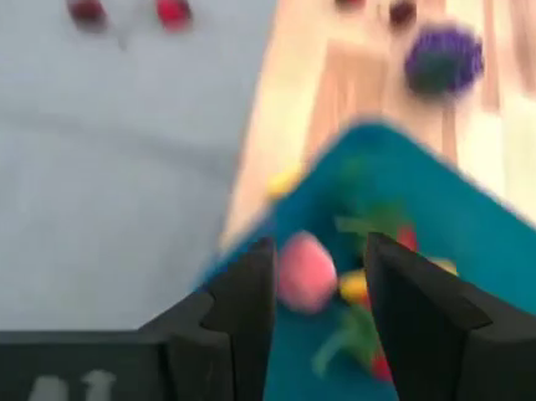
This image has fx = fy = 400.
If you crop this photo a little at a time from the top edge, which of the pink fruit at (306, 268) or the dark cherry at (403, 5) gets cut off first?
The dark cherry
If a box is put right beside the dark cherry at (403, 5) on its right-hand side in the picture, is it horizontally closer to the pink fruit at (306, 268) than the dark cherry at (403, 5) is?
No
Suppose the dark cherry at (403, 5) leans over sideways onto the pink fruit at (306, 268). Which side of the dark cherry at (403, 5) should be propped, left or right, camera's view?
Left
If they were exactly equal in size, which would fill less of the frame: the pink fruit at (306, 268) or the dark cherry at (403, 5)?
The dark cherry
